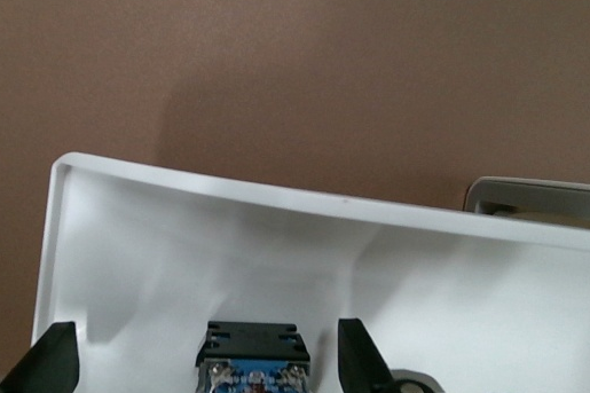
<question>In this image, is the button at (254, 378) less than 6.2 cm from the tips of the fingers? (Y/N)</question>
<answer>Y</answer>
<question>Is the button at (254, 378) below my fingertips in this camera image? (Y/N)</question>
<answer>Y</answer>
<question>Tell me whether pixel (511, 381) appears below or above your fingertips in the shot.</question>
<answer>below</answer>
